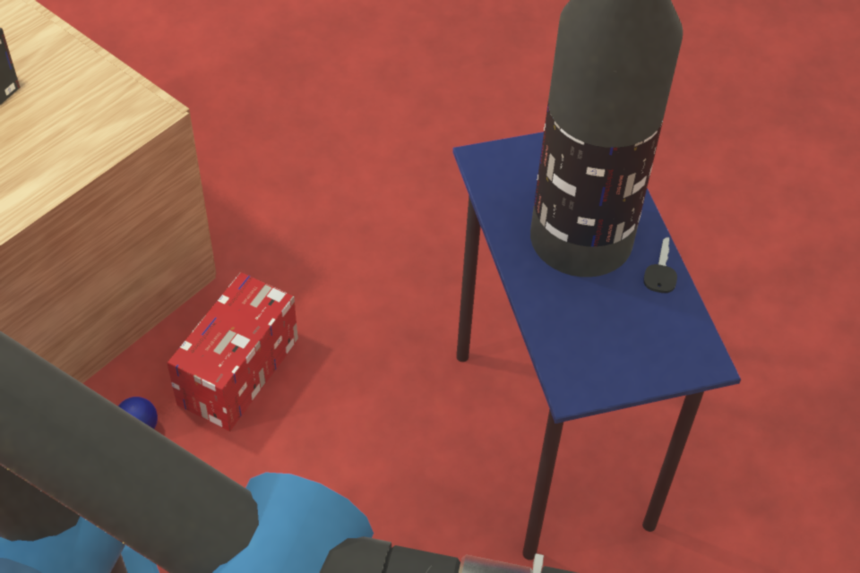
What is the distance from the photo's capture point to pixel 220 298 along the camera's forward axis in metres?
1.329

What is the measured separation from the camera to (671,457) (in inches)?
45.58

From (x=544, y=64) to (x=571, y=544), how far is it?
0.676 m

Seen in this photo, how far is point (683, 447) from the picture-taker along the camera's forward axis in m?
1.144

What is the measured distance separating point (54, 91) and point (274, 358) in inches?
13.58

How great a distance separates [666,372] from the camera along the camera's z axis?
1.026 meters

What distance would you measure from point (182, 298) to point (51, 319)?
0.188 m

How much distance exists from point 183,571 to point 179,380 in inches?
17.83

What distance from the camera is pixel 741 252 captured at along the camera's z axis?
1.488m

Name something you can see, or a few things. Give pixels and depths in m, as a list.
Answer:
- key (661, 273): 1.083 m

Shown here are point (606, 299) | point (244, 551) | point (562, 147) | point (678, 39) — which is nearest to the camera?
point (244, 551)

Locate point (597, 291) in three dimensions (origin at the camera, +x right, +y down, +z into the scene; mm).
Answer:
(138, 4, 1074)

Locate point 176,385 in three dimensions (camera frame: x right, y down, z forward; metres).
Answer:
(-0.254, 0.099, 1.306)

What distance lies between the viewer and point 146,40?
5.502ft

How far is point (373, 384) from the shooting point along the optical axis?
136.4 cm

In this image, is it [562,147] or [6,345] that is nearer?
[6,345]

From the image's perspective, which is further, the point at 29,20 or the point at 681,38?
the point at 29,20

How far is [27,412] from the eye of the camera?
850 millimetres
